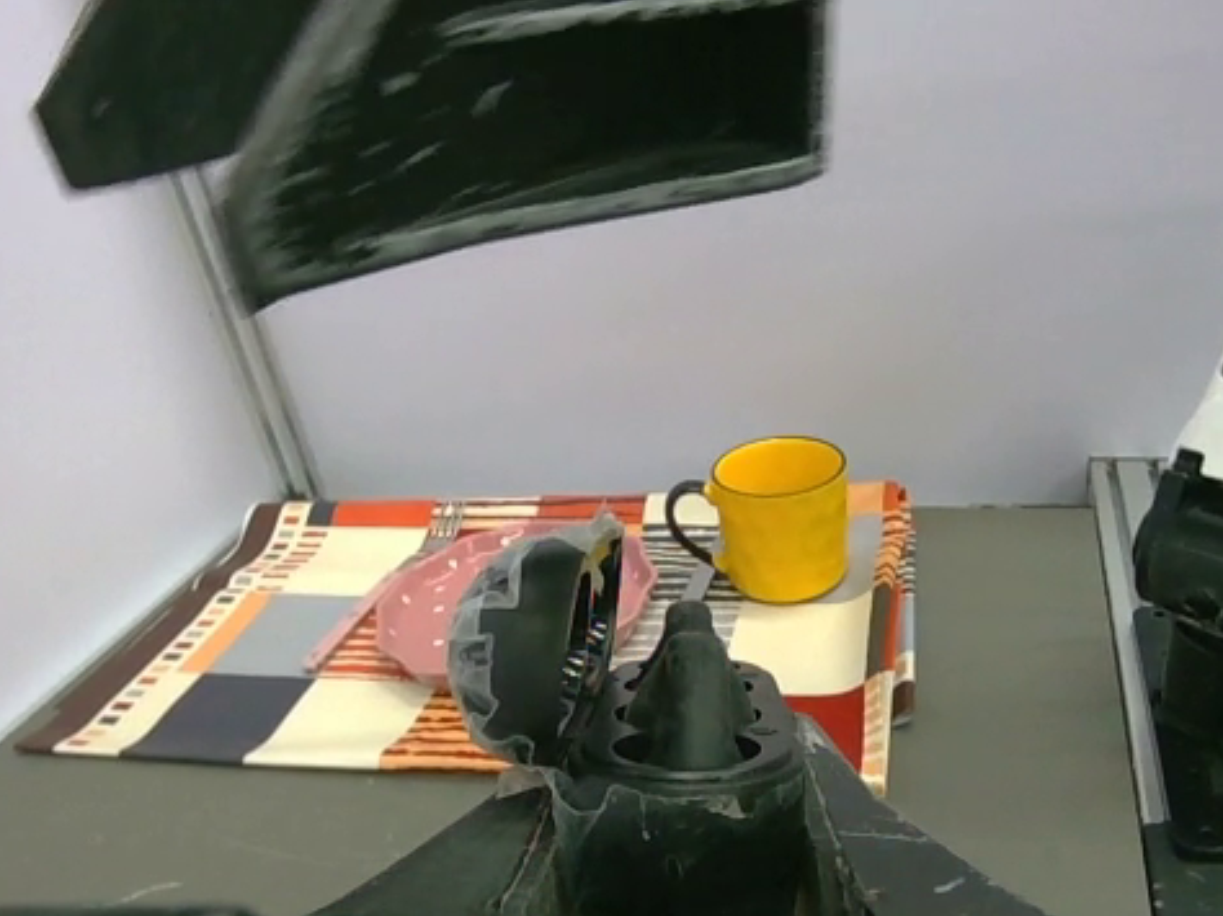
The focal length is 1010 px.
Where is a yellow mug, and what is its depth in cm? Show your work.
Pixel: (775, 491)
Edge pixels: (757, 442), (757, 599)
Size in the image = 599 − 442 = 157 px
True size ≈ 10.9 cm
Depth = focal length × true size ÷ size in the image = 1010 × 10.9 ÷ 157 = 70.1 cm
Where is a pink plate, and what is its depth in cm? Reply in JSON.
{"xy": [419, 597], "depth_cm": 73.2}
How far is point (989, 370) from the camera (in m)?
0.775
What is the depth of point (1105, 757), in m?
0.531
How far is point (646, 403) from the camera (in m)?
0.861
